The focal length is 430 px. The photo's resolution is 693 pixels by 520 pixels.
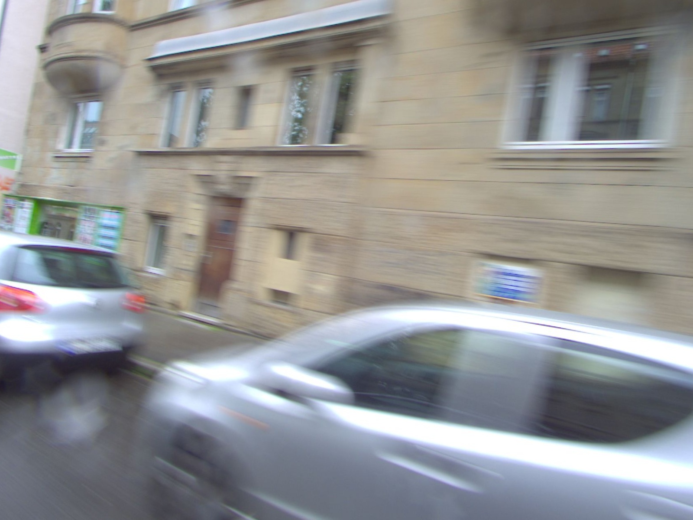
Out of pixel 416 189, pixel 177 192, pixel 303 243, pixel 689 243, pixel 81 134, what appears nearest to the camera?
pixel 689 243

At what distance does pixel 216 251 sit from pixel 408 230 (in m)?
4.23

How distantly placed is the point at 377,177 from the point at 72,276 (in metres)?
4.51

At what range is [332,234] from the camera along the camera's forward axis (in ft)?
23.2

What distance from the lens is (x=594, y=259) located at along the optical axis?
5.35m

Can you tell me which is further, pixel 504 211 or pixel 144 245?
pixel 144 245

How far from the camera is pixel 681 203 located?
507 centimetres

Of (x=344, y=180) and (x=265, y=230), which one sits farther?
(x=265, y=230)

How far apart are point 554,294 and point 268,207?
4851 mm

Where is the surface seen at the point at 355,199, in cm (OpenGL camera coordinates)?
(15, 94, -700)

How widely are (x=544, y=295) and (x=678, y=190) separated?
1836mm

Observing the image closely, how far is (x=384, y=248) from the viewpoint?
264 inches

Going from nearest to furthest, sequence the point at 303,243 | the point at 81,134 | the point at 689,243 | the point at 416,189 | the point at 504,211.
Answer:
the point at 689,243 → the point at 504,211 → the point at 416,189 → the point at 303,243 → the point at 81,134

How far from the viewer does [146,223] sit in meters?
9.52

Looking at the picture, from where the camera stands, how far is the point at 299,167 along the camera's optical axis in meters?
7.56

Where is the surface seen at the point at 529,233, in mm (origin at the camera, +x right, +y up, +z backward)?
(2410, 332, -5737)

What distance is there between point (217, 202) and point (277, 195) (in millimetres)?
1804

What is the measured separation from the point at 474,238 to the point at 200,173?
566 cm

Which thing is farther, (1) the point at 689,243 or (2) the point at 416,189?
(2) the point at 416,189

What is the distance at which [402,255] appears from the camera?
6.57 m

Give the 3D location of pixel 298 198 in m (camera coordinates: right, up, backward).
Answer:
(-0.85, 1.03, -7.47)

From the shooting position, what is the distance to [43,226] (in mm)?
12148

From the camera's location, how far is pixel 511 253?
5828mm
